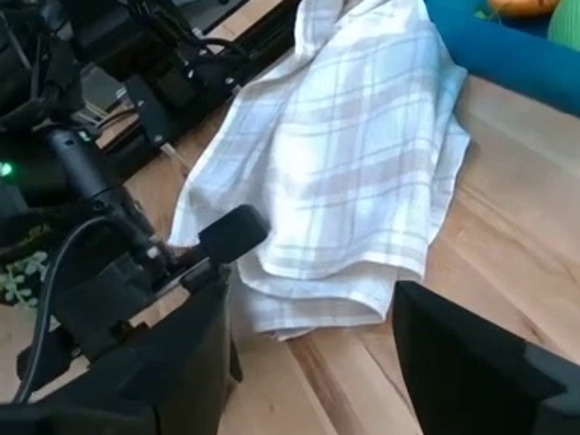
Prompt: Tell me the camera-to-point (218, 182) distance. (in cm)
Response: 47.8 cm from the camera.

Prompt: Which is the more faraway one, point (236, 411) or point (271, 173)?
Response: Point (271, 173), by depth.

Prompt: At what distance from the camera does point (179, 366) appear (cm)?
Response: It's about 6.7 cm away.

